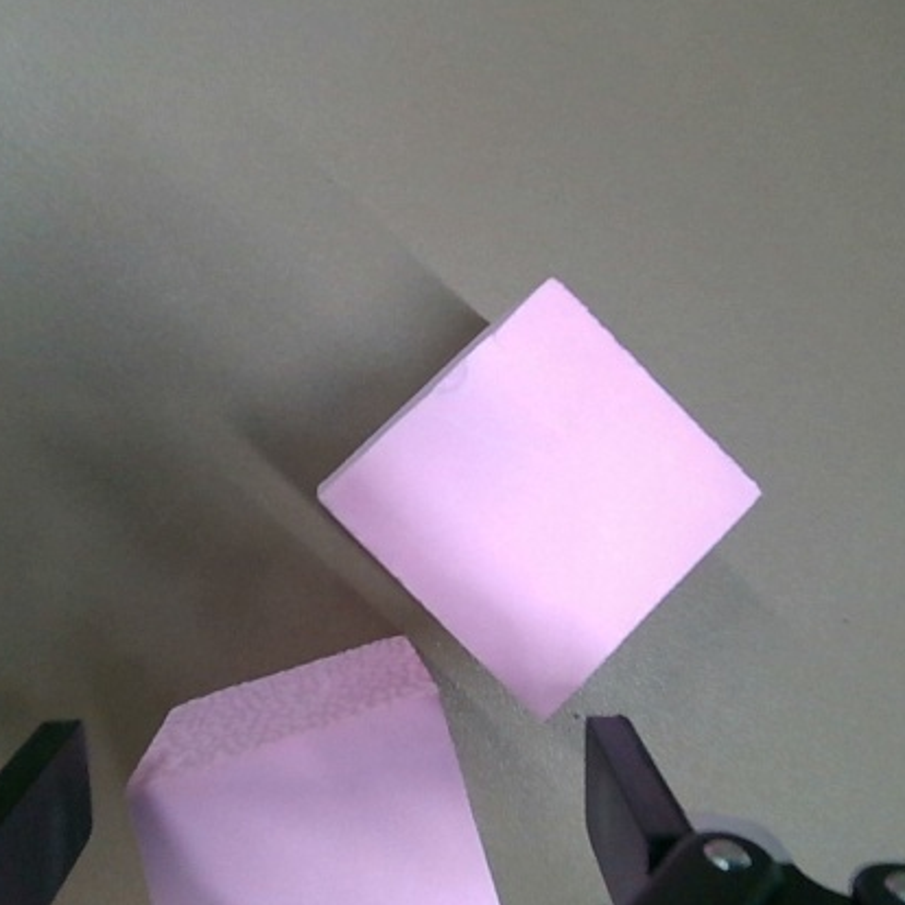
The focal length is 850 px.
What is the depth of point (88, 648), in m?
0.20
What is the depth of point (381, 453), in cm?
15.5
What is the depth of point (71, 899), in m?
0.20
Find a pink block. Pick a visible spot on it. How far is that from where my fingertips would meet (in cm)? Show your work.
Where the fingertips would meet: at (338, 731), depth ≈ 16.4 cm
Pink block: at (313, 825), depth ≈ 14.8 cm
Ahead = object depth - fingertip depth = 14.8 - 16.4 = -1.6 cm
Right of the fingertips ≈ -0.3 cm
Down from the fingertips ≈ 1.1 cm
Distance = √(ahead² + right² + down²) = √((-1.6)² + (-0.3)² + 1.1²) = 2.0 cm
